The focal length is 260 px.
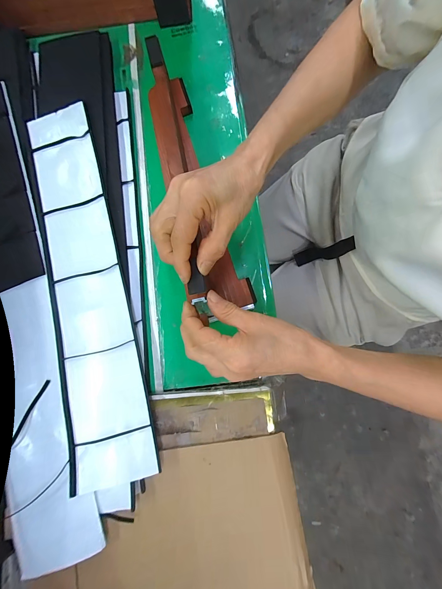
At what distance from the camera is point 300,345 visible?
212mm

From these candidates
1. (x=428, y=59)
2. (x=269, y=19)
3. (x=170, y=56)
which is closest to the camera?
(x=428, y=59)

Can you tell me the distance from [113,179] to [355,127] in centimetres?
35.8

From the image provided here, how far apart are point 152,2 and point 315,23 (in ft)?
4.16

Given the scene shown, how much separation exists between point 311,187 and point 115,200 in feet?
0.99

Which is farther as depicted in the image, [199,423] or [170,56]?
[170,56]

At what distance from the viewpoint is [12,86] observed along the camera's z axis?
0.39 metres

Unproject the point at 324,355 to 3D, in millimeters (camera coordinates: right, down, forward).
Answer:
(86, 50, 213)

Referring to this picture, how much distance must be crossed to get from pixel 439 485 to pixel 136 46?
1.41 metres

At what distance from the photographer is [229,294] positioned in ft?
1.03

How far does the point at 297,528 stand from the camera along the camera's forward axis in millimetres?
281

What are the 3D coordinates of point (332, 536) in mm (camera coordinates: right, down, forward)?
(372, 811, 861)

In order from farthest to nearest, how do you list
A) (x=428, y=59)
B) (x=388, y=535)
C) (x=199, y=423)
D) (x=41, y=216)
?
(x=388, y=535), (x=41, y=216), (x=199, y=423), (x=428, y=59)

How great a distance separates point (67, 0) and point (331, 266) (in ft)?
1.89

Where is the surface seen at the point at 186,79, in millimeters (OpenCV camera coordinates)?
(-52, -325, 390)

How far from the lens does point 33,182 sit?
0.36m

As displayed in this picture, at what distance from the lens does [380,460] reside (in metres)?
0.90

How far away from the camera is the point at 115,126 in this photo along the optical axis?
0.38m

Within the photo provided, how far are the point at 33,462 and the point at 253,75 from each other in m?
1.48

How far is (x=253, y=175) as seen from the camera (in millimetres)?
216

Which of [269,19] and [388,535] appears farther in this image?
[269,19]

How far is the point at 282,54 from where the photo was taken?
1165mm

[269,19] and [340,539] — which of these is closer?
[340,539]
